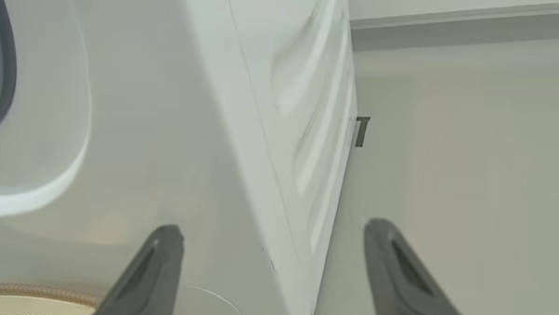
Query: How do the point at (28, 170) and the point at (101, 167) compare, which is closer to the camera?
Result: The point at (101, 167)
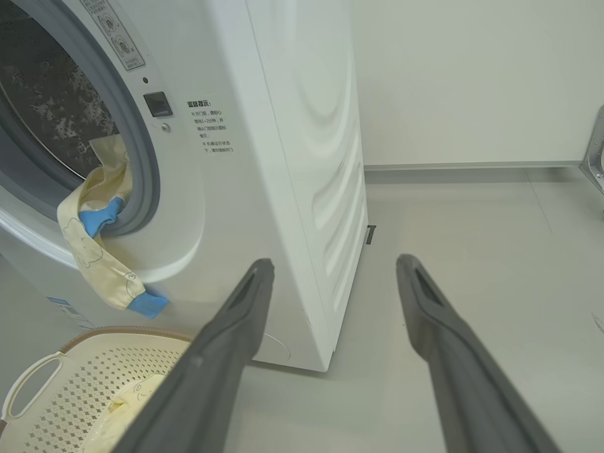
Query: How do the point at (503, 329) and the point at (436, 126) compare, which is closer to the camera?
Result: The point at (503, 329)
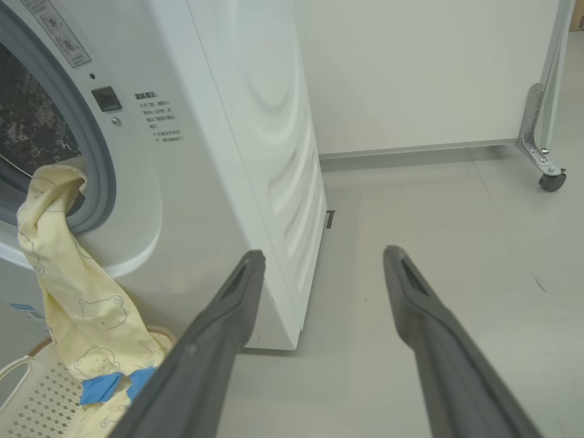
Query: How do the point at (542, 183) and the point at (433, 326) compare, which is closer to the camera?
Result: The point at (433, 326)
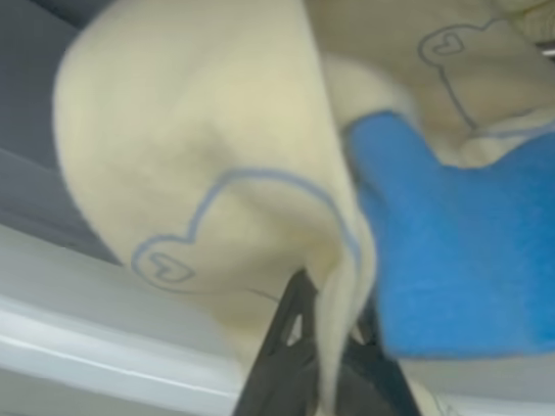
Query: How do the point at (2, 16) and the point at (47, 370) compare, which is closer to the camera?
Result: The point at (2, 16)
